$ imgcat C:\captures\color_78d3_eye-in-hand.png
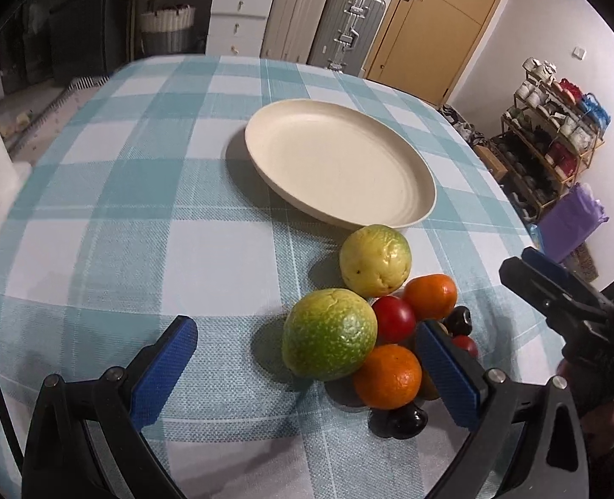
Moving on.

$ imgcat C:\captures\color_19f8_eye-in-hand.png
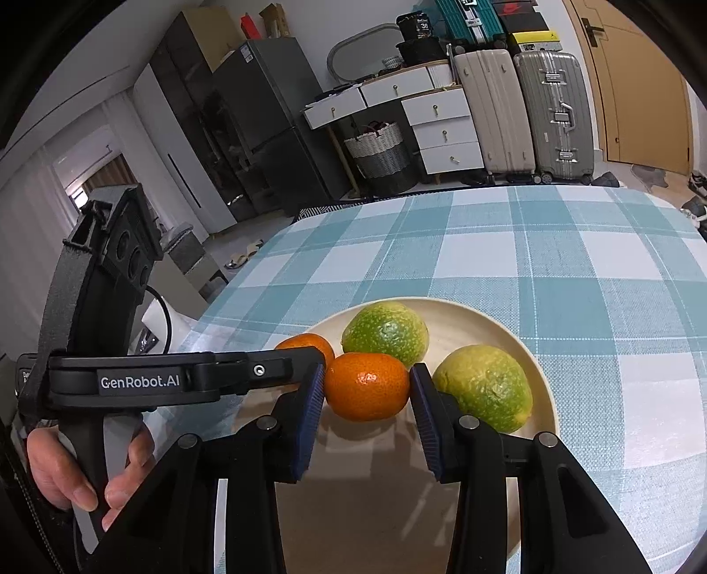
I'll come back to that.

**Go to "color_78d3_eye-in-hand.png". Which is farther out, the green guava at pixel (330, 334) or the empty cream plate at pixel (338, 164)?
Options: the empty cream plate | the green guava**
the empty cream plate

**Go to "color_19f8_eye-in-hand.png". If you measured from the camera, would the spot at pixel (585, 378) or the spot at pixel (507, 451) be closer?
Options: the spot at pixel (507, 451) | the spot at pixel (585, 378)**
the spot at pixel (507, 451)

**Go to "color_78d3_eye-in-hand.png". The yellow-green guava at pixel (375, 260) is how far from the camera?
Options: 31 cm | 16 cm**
16 cm

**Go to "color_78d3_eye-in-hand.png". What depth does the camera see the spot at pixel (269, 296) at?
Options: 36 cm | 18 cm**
18 cm

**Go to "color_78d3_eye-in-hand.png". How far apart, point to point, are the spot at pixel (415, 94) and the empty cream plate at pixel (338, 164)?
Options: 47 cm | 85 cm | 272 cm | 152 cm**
272 cm

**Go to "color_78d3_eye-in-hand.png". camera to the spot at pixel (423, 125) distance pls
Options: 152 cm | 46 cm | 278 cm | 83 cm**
46 cm

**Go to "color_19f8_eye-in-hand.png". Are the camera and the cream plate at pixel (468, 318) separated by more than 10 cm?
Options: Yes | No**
Yes

